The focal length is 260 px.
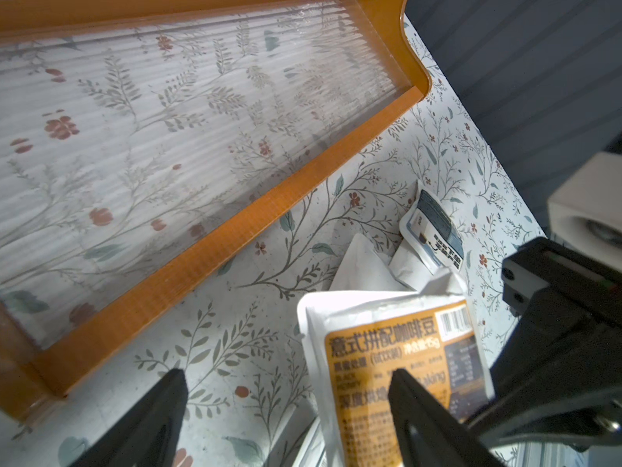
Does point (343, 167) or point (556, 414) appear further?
point (343, 167)

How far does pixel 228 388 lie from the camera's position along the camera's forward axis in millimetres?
162

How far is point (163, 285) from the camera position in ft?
0.46

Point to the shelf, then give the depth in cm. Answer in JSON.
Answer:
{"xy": [236, 234], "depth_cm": 17.1}

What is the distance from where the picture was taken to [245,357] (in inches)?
6.82

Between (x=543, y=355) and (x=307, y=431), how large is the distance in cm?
14.3

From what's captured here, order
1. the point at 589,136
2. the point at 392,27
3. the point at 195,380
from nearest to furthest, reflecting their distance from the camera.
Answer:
the point at 195,380, the point at 392,27, the point at 589,136

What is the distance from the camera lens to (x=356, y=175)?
296mm

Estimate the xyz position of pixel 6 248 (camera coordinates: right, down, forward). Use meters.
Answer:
(-0.157, 0.007, 0.120)

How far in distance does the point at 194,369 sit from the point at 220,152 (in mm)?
149

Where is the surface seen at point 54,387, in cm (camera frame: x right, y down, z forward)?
(-11.8, 6.6, 10.8)

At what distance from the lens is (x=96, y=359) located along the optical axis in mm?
118

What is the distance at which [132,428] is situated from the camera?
2.45 inches

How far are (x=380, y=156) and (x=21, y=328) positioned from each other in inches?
13.45

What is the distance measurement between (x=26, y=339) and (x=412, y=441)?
174 mm

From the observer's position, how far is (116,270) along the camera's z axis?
14.4 centimetres

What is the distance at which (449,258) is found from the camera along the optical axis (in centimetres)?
30.8

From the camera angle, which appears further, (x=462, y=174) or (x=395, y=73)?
(x=462, y=174)
